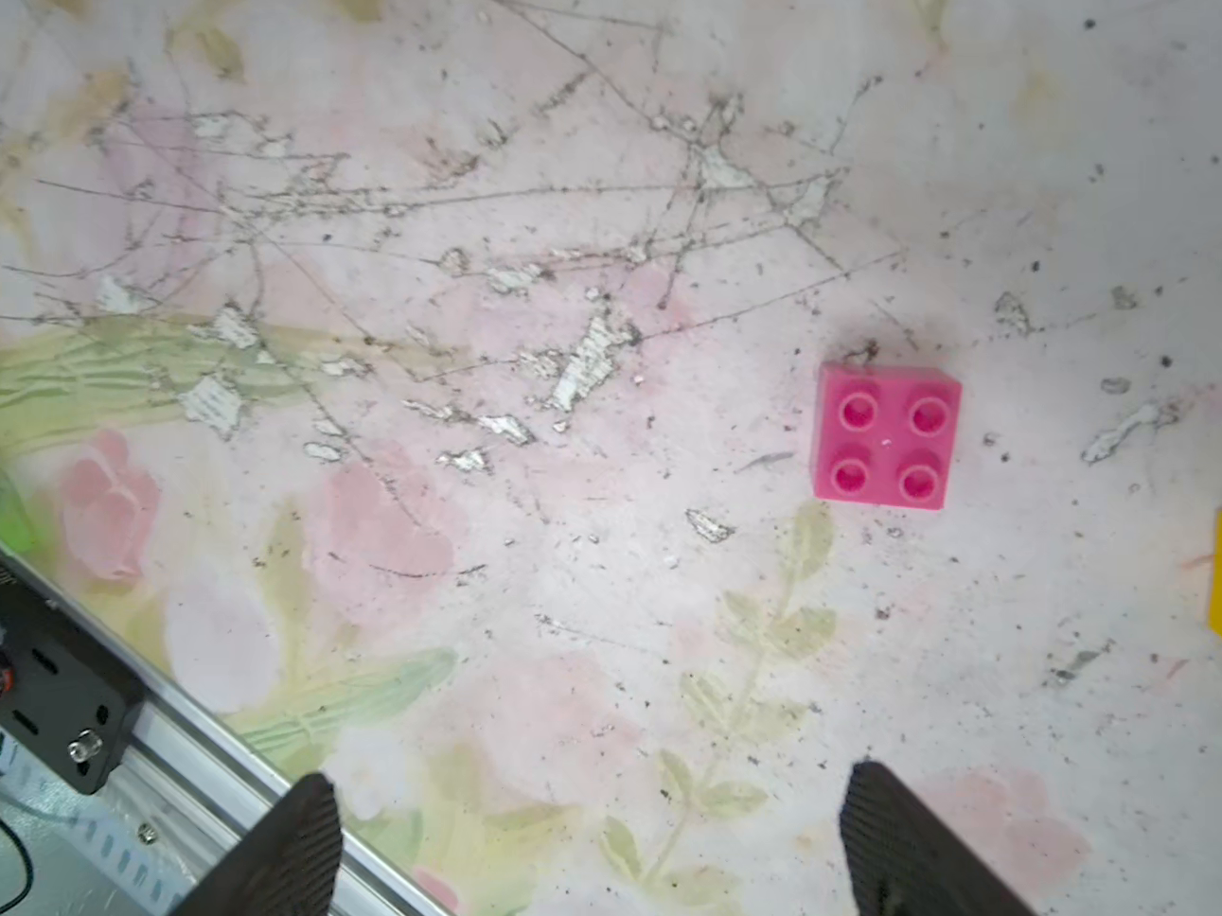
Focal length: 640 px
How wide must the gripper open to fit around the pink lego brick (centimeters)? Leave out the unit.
3.4

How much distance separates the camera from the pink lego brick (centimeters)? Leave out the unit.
16.2

